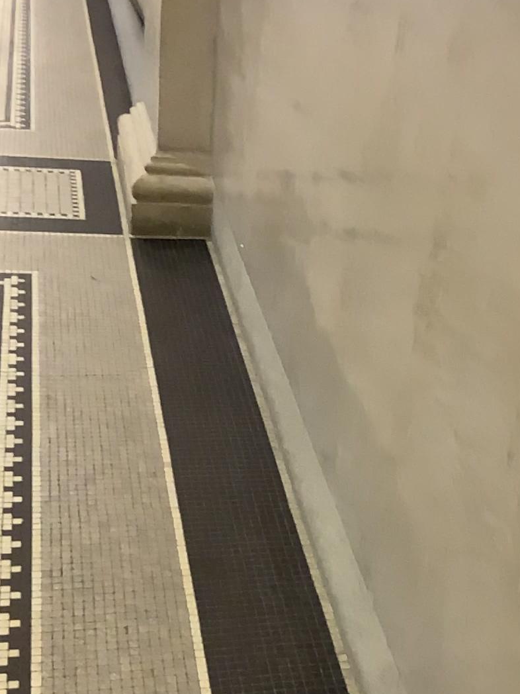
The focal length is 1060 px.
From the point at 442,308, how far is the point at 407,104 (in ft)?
1.11

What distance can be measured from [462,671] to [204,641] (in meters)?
0.77

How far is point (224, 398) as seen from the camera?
2.87 meters

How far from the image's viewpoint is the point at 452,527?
1461mm

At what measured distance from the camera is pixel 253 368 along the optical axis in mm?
2862

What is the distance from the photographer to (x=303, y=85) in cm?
227

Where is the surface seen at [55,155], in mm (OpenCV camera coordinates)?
(-805, -753, 4356)

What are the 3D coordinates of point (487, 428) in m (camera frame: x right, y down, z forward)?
(0.29, 0.10, 1.34)

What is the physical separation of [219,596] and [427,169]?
1057 mm

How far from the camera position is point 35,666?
6.50 feet

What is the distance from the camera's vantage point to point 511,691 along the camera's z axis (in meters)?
1.26

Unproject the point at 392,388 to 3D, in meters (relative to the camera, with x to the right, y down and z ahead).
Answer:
(0.22, 0.07, 1.72)

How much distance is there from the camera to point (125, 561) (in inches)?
89.2

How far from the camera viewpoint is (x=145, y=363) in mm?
3026

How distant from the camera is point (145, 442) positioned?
2.67 m
